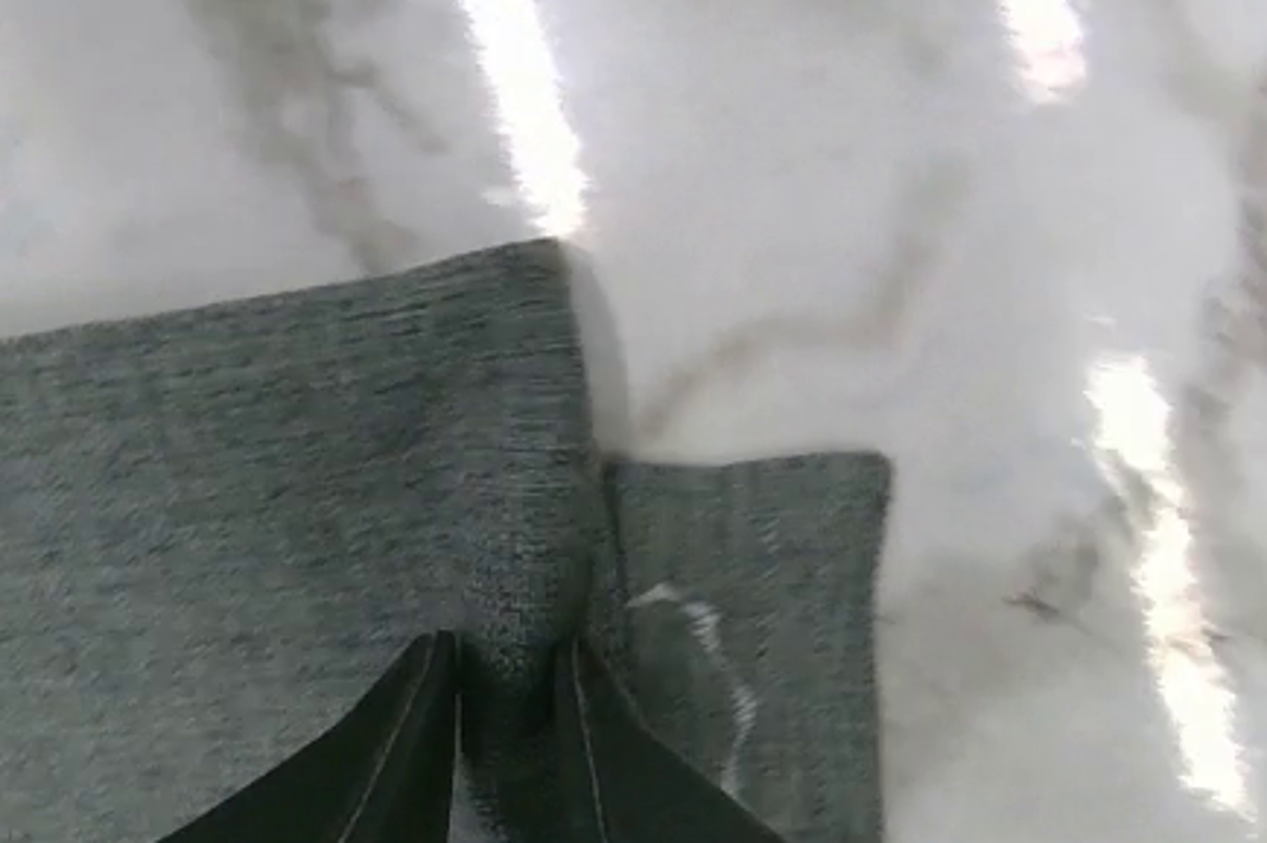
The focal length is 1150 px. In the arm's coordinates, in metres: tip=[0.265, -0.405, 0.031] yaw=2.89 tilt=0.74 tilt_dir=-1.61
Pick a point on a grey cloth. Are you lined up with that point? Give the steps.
Grey cloth: at (30, 593)
Where the gripper would land if lowered vertically: (509, 659)
Offset right in the image ≈ -0.075 m
Offset up in the image ≈ 0.006 m
Image right, in the arm's axes = (cos(yaw), sin(yaw)) = (cos(2.89), sin(2.89)) = (-0.969, 0.249)
Image up, in the arm's axes = (-sin(yaw), cos(yaw)) = (-0.249, -0.969)
Move = offset right × image right + offset up × image up = -0.075 × (-0.969, 0.249) + 0.006 × (-0.249, -0.969) = (0.071, -0.024) m
Target = tip + move = (0.265, -0.405) + (0.071, -0.024) = (0.336, -0.429) m
Length of the move = √(0.071² + (-0.024)²) = 0.075 m
Lined up (within 0.02 m)? 0.075 ≥ 0.02, so no
